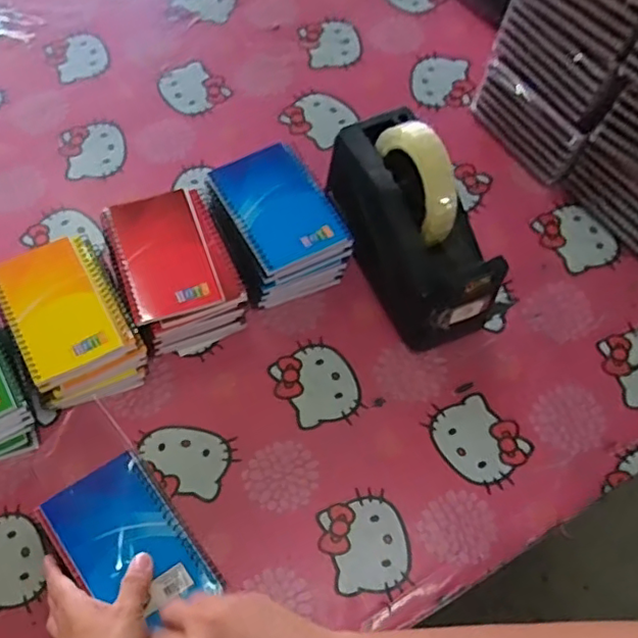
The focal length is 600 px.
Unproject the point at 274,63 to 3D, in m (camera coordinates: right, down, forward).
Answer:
(-0.063, -0.291, 0.793)

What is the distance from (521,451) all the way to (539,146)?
0.338 meters

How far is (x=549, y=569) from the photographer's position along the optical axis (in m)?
1.459

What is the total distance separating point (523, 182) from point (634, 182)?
0.105 meters

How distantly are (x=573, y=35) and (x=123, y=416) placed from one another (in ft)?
1.779

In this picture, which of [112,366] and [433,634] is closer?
[433,634]

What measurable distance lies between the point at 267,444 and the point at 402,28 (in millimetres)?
565

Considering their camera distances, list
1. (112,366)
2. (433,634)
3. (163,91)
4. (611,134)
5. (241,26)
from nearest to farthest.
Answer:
(433,634), (112,366), (611,134), (163,91), (241,26)

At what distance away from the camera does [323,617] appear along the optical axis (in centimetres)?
45.4

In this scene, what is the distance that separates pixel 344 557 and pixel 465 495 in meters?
0.121

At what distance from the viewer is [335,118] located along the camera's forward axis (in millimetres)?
742

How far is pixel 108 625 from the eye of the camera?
1.110ft

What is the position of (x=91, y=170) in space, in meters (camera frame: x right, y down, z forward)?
(-0.253, -0.156, 0.669)

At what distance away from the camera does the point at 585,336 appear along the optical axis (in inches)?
24.87

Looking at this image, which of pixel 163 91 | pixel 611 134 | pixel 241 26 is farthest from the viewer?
pixel 241 26

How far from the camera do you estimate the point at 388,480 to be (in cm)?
52.3

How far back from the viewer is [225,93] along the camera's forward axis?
75.5cm

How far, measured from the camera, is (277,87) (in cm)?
76.8

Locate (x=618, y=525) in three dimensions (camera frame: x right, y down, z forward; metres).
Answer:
(0.681, 0.493, 1.453)

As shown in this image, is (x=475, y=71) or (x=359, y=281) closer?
(x=359, y=281)

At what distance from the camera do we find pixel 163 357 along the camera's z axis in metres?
0.558

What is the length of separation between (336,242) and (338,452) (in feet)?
0.638
